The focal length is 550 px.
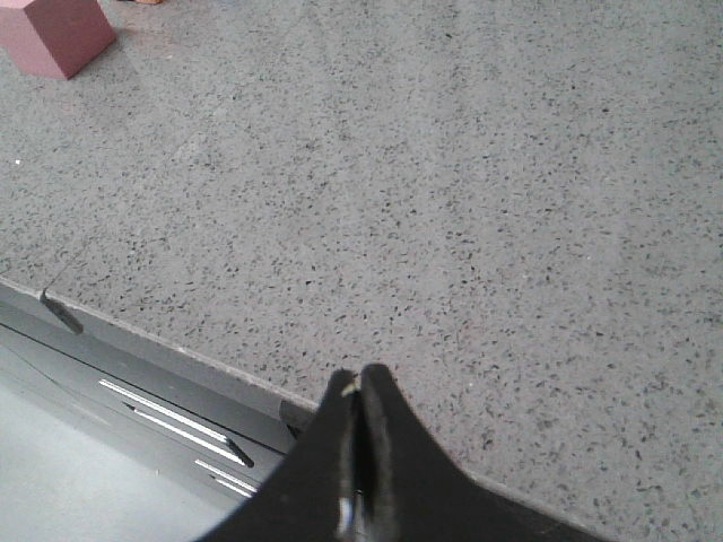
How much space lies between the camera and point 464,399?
0.222m

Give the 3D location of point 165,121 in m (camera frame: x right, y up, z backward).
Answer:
(-0.131, 0.093, -0.381)

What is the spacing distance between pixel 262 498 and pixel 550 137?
283 millimetres

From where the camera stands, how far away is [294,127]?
35.3 centimetres

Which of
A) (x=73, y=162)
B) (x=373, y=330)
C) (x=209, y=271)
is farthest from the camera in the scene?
(x=73, y=162)

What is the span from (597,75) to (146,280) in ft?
0.929

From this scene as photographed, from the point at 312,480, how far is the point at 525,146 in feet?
0.881

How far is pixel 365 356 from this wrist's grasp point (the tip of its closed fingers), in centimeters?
12.5

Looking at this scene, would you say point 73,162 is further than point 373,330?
Yes

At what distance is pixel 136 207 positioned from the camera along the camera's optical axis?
0.330m

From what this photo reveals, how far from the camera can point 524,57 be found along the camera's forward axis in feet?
1.172

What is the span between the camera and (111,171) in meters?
0.356

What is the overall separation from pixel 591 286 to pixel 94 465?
3.664ft

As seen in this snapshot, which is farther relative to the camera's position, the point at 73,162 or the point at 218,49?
the point at 218,49

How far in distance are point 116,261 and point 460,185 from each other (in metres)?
0.190

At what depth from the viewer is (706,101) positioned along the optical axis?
0.304m

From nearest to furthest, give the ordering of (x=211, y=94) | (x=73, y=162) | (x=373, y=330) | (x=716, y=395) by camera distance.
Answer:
(x=716, y=395) < (x=373, y=330) < (x=73, y=162) < (x=211, y=94)

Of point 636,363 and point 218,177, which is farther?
point 218,177

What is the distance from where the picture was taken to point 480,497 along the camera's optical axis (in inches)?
2.74

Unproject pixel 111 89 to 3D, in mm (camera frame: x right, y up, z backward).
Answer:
(-184, 125, -418)

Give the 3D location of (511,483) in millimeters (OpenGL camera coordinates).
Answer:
(55, -81, -200)

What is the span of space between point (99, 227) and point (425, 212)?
0.616 feet

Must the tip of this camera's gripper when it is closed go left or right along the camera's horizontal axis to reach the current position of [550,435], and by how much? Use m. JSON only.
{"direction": "right", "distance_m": 0.069}

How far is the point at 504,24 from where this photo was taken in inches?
15.15

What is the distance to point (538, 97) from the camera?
1.083 ft

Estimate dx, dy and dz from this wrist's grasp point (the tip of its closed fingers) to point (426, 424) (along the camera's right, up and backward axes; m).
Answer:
(0.024, -0.033, -0.102)

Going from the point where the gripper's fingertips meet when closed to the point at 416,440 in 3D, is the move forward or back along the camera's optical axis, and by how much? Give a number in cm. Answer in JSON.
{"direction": "back", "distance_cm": 3.3}
